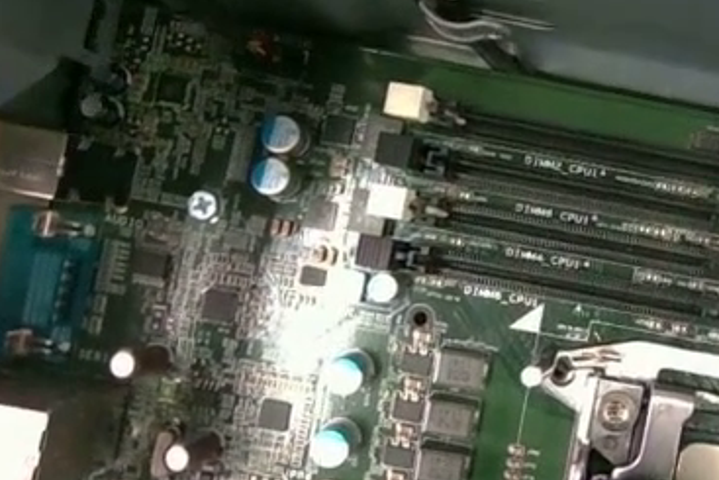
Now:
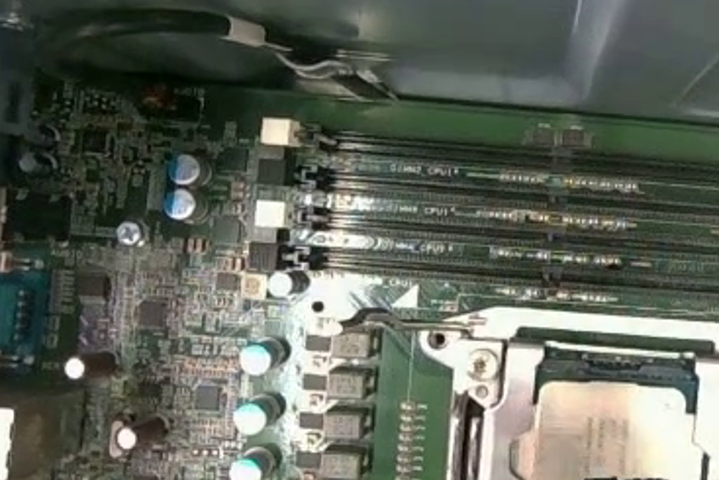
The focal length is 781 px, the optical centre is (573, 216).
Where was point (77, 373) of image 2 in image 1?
[124, 370]
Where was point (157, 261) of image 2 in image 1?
[232, 242]
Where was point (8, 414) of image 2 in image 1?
[41, 419]
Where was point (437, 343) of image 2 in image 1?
[559, 378]
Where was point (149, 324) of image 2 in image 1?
[214, 317]
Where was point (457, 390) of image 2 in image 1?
[582, 438]
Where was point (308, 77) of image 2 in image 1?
[444, 38]
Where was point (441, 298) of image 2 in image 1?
[570, 324]
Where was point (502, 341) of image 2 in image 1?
[642, 385]
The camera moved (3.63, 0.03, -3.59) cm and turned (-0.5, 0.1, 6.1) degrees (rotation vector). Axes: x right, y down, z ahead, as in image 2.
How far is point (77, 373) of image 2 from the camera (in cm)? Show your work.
Same point in image 1: (124, 370)
Lens distortion: small
Corrected for the turn = (124, 370) rotated by (0.5, -0.1, -6.1) degrees = (142, 410)
Shift in x = 142 - 77 = 65 px
Pixels from centre = 142 - 573 = -431 px
Depth = (focal length * move right - pixels from centre * move ahead) / shift = (781 * 3.63 - (-431) * (-3.59)) / 65 = (2835.03 - 1547.29) / 65 = 1287.74 / 65 = 19.8 cm
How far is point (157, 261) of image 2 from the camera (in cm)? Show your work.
Same point in image 1: (232, 242)
Lens distortion: small
Corrected for the turn = (232, 242) rotated by (0.5, -0.1, -6.1) degrees = (235, 271)
Shift in x = 235 - 157 = 78 px
Pixels from centre = 235 - 573 = -338 px
Depth = (focal length * move right - pixels from centre * move ahead) / shift = (781 * 3.63 - (-338) * (-3.59)) / 78 = (2835.03 - 1213.42) / 78 = 1621.61 / 78 = 20.8 cm
